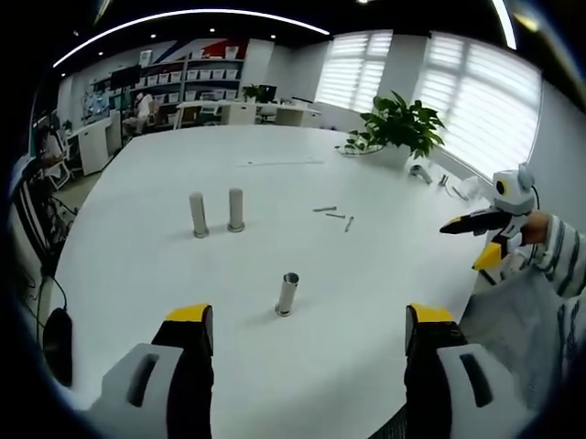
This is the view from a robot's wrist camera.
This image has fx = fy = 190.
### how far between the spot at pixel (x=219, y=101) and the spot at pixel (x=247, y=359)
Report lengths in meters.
3.531

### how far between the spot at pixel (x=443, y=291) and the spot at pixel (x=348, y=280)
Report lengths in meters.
0.190

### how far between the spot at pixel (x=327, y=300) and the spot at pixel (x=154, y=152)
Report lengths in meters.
0.690

